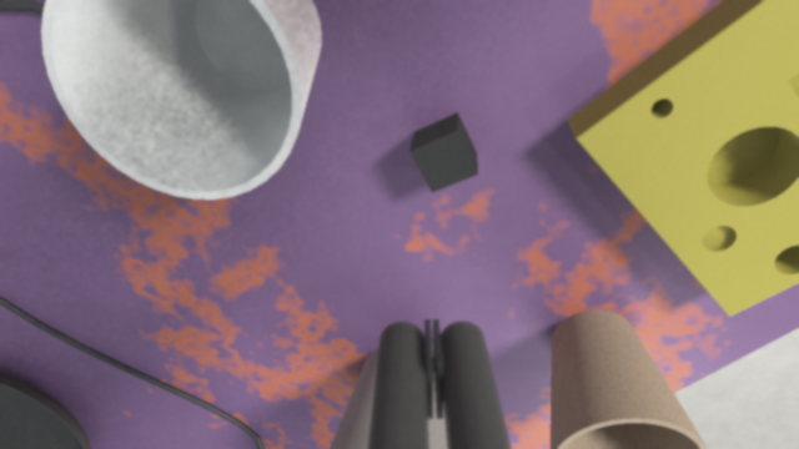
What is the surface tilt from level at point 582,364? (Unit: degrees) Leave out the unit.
82
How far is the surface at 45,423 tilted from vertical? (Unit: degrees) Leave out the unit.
90
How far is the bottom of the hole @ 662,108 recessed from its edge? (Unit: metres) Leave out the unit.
0.013
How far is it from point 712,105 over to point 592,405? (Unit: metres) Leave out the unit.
0.134
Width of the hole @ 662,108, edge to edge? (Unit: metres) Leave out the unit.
0.008
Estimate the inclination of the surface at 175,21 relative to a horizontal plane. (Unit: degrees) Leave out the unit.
81
